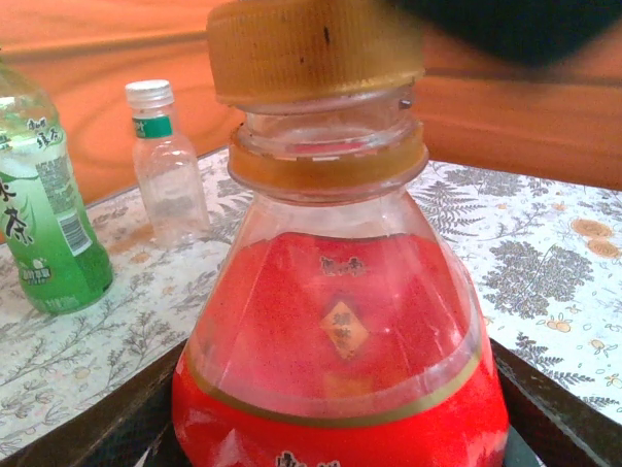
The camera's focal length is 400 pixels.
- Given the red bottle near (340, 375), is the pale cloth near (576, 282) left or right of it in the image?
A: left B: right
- B
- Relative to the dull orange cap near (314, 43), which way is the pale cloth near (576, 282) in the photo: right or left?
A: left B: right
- B
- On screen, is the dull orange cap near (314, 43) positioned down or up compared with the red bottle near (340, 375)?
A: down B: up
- B
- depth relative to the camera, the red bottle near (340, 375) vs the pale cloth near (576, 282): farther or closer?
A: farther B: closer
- B
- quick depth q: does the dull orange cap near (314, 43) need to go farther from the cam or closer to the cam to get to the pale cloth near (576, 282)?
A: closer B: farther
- B
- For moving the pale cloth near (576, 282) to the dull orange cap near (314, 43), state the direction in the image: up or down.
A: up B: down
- A
